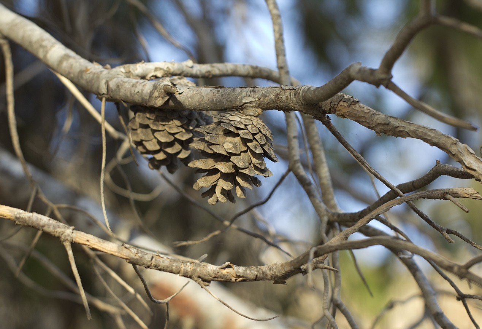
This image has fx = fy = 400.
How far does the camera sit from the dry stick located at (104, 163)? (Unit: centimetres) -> ~31.4 cm
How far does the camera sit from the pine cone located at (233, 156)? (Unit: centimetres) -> ~31.3 cm
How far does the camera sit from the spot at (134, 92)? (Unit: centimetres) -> ~33.8 cm
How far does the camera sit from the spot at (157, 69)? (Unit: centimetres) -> ~38.5 cm
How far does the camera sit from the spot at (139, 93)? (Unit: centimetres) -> ~33.5 cm
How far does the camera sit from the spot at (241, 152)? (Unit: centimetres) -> ~31.5 cm
